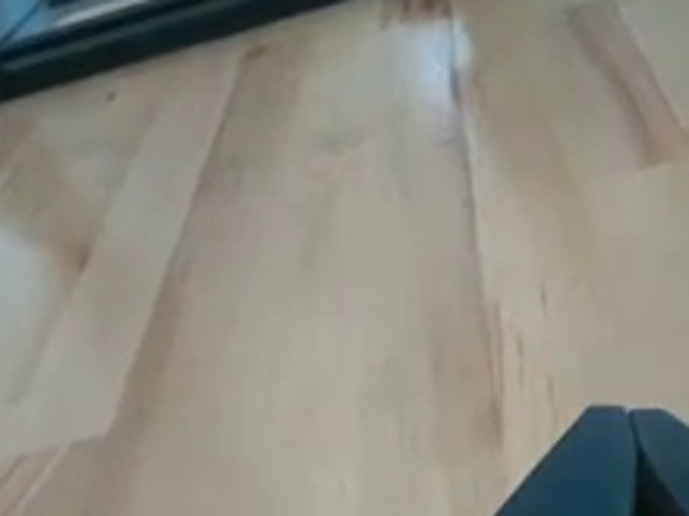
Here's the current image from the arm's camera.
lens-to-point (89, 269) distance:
19.5 inches
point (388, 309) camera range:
14.9 inches
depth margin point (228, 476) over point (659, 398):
1.7 inches
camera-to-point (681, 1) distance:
20.6 inches
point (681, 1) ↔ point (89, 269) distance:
12.8 inches
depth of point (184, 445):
14.0 inches
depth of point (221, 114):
23.7 inches
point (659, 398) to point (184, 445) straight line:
6.3 inches
